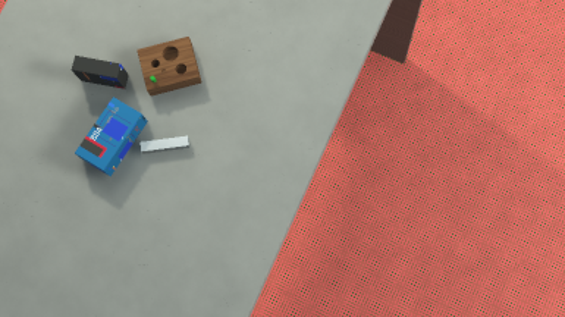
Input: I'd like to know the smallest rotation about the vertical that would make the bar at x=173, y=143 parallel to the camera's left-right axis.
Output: 7 deg.
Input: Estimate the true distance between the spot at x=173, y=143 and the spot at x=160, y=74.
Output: 10.6 centimeters.
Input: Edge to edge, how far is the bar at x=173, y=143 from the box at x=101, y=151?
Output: 1.2 centimeters.
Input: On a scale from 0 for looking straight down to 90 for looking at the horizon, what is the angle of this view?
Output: 15 deg.
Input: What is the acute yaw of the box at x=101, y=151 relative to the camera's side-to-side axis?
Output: 58 deg.
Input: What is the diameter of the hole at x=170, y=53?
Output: 2.4 centimeters.
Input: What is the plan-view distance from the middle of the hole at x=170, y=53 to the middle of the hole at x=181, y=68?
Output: 3.0 centimeters.
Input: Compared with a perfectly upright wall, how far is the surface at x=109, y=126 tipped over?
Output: 90 deg.
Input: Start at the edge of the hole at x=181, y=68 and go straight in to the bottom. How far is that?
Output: 1.1 centimeters.
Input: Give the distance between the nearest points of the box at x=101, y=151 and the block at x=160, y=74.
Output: 3.5 centimeters.
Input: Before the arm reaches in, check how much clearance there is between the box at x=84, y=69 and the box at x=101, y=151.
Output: 2.6 centimeters.
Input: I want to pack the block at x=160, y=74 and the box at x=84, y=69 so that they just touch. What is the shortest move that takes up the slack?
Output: 2.4 centimeters.
